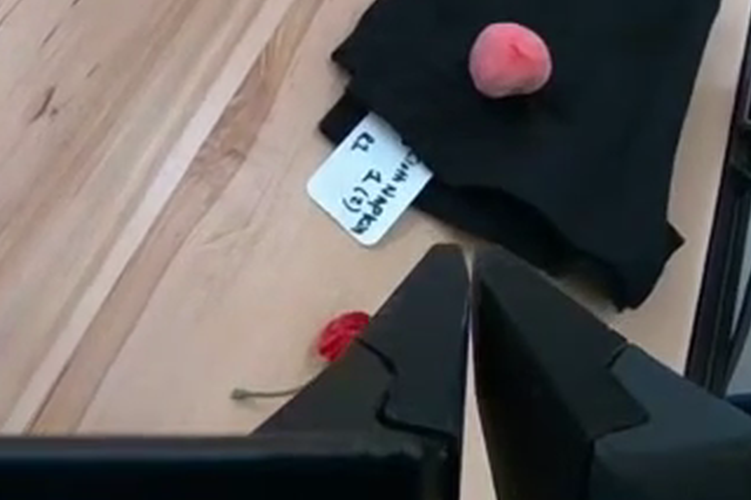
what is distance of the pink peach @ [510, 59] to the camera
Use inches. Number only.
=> 12.5
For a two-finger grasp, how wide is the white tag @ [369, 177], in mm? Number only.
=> 41
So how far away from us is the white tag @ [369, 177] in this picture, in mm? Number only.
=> 299
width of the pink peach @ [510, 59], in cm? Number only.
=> 3.5
